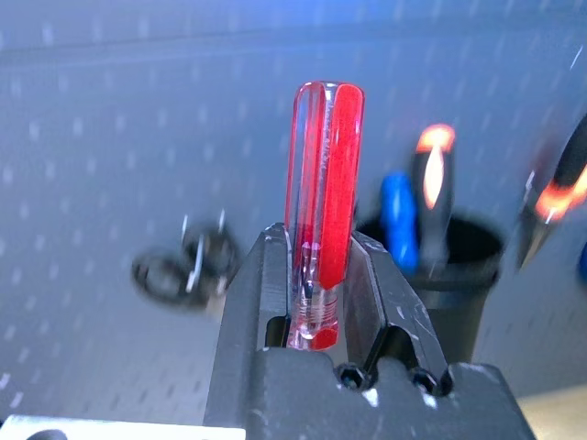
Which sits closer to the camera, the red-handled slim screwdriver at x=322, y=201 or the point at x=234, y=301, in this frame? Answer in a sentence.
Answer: I'd say the point at x=234, y=301.
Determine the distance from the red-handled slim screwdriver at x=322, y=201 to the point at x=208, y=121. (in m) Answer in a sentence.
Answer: The distance is about 0.143 m.
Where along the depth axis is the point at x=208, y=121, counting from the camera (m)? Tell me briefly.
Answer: About 0.224 m from the camera.
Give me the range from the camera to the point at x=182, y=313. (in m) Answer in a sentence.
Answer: I'd say 0.294 m.
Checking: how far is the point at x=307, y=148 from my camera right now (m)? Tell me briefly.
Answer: Roughly 0.107 m from the viewpoint.
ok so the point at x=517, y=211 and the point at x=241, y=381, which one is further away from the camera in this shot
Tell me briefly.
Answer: Probably the point at x=517, y=211.
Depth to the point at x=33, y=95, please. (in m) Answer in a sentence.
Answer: The camera is 0.205 m from the point at x=33, y=95.
